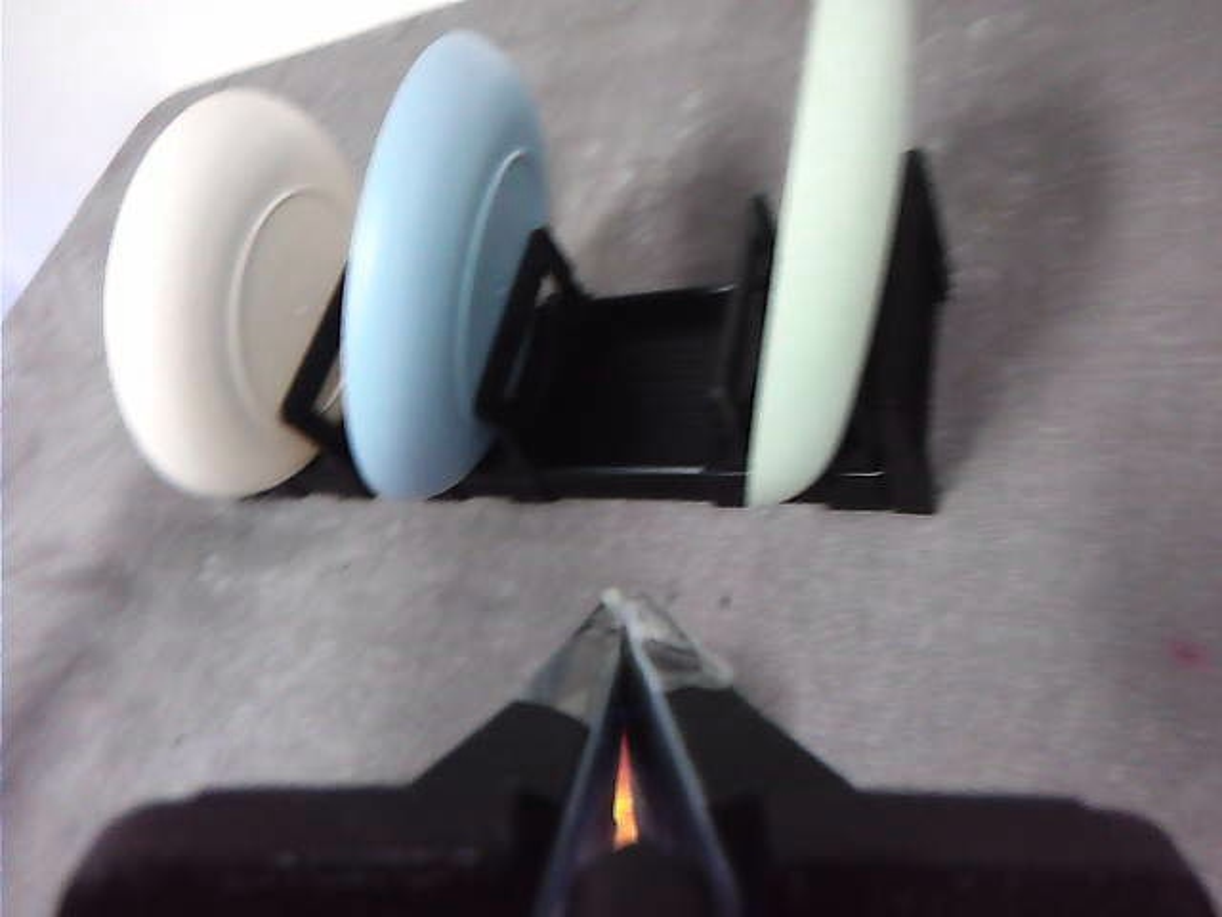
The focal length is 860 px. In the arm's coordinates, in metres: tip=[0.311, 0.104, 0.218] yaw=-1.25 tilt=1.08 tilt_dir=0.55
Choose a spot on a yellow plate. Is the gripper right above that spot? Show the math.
Yellow plate: at (214, 297)
Where the gripper would land: (862, 893)
Offset right in the image ≈ -0.219 m
Offset up in the image ≈ 0.226 m
Image right, in the arm's axes = (cos(yaw), sin(yaw)) = (cos(-1.25), sin(-1.25)) = (0.315, -0.949)
Image up, in the arm's axes = (-sin(yaw), cos(yaw)) = (0.949, 0.315)
Move = offset right · image right + offset up · image up = -0.219 · (0.315, -0.949) + 0.226 · (0.949, 0.315) = (0.145, 0.279) m
New position = tip + move = (0.311, 0.104) + (0.145, 0.279) = (0.456, 0.383) m
Length of the move = √(0.145² + 0.279²) = 0.314 m
Lined up (within 0.02 m)? 0.314 ≥ 0.02, so no
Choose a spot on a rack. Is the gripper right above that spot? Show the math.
Rack: at (650, 392)
Where the gripper would land: (862, 893)
Offset right in the image ≈ -0.064 m
Offset up in the image ≈ 0.228 m
Image right, in the arm's axes = (cos(yaw), sin(yaw)) = (cos(-1.25), sin(-1.25)) = (0.315, -0.949)
Image up, in the arm's axes = (-sin(yaw), cos(yaw)) = (0.949, 0.315)
Move = offset right · image right + offset up · image up = -0.064 · (0.315, -0.949) + 0.228 · (0.949, 0.315) = (0.196, 0.133) m
New position = tip + move = (0.311, 0.104) + (0.196, 0.133) = (0.507, 0.237) m
Length of the move = √(0.196² + 0.133²) = 0.237 m
Lined up (within 0.02 m)? 0.237 ≥ 0.02, so no
